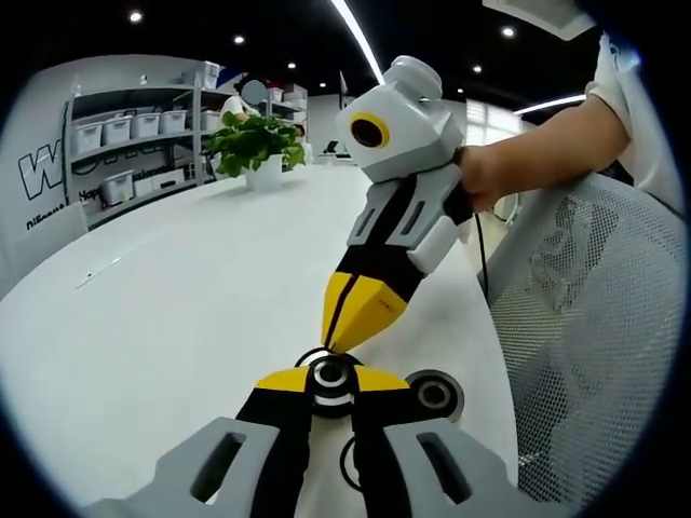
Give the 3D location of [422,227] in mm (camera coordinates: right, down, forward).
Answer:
(44, -19, 117)

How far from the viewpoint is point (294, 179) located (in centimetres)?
95.8

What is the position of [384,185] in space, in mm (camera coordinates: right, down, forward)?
(35, -62, 173)

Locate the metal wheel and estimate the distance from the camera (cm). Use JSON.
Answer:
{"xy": [329, 385], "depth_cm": 11.8}

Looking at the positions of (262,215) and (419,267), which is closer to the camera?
(419,267)

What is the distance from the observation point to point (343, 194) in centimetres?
65.0

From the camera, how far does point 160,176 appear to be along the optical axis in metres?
1.658

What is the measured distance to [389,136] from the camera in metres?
0.126

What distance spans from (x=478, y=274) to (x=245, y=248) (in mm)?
332

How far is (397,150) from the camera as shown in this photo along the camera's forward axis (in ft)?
0.435

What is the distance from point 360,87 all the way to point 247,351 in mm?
6423

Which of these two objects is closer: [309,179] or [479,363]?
[479,363]

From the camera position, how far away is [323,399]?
0.368 ft

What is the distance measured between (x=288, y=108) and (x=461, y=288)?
14.497ft

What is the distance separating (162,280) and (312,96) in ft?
21.040

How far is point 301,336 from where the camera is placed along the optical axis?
0.175m

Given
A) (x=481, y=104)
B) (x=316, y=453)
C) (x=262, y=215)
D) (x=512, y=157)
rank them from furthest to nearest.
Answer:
(x=481, y=104) > (x=262, y=215) > (x=512, y=157) > (x=316, y=453)

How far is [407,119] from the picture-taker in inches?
4.40
